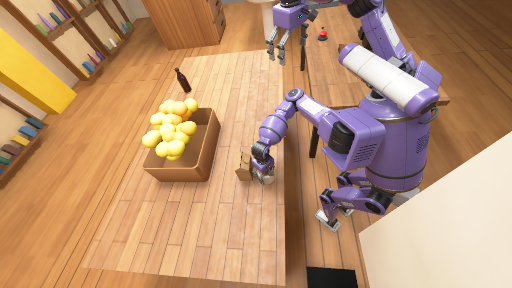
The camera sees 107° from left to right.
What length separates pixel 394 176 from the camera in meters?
0.773

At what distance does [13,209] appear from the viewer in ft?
7.503

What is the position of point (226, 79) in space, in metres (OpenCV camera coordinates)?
(-0.266, -0.581, 1.723)

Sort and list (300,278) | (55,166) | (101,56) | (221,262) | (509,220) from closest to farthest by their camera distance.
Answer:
(509,220) < (221,262) < (300,278) < (55,166) < (101,56)

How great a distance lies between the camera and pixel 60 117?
3226 mm

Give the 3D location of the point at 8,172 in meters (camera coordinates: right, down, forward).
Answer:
(-3.437, 0.396, 2.657)

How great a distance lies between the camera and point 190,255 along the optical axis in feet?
3.078

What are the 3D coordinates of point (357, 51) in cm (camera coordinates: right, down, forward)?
(34.6, -31.5, 65.2)

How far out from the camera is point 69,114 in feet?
10.622

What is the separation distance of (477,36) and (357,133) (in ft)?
13.349

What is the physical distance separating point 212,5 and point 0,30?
298.7 centimetres

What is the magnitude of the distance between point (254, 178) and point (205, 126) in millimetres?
568

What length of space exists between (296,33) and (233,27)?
1.455m

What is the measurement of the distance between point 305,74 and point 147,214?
272.6 centimetres

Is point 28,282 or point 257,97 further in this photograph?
point 28,282

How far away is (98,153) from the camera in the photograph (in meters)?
2.613

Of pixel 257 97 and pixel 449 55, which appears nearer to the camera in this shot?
pixel 257 97

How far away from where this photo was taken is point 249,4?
15.850 feet

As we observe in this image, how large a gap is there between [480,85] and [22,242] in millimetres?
5500

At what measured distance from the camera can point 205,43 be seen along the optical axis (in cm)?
385.2

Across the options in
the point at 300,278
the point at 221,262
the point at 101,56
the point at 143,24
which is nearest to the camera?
the point at 221,262

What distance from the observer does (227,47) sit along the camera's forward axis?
375.3 cm
